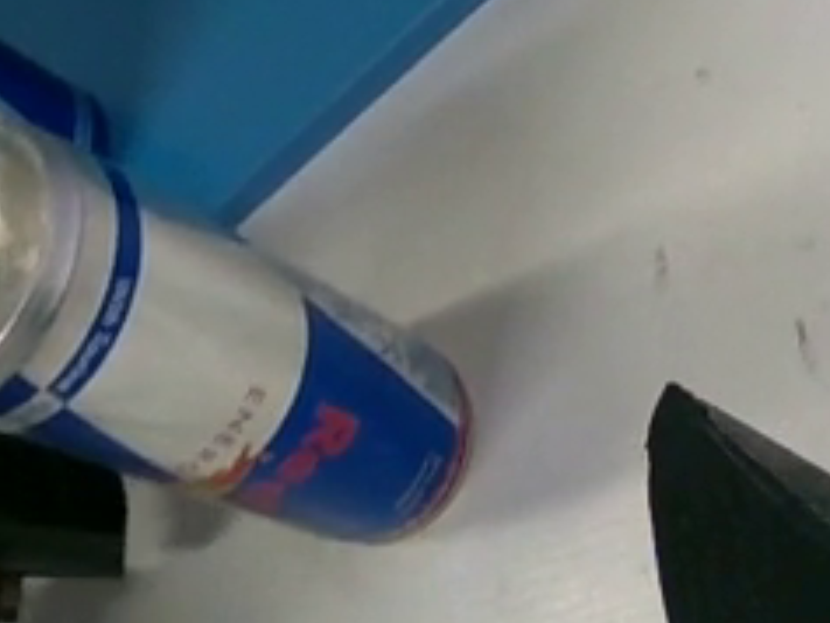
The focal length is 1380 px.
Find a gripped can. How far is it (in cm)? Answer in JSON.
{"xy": [64, 316], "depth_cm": 22.0}
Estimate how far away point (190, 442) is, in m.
0.252
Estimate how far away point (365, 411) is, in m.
0.280
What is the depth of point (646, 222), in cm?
31.0
